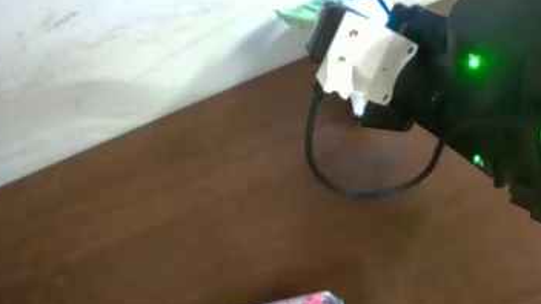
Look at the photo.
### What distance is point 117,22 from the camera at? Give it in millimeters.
533 millimeters

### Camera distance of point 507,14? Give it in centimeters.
29.2 centimeters

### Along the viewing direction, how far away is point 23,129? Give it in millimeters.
589 millimeters

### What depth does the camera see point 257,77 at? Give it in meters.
0.647 meters

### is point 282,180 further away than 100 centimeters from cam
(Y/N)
N

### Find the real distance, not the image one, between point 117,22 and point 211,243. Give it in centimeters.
25.0 centimeters

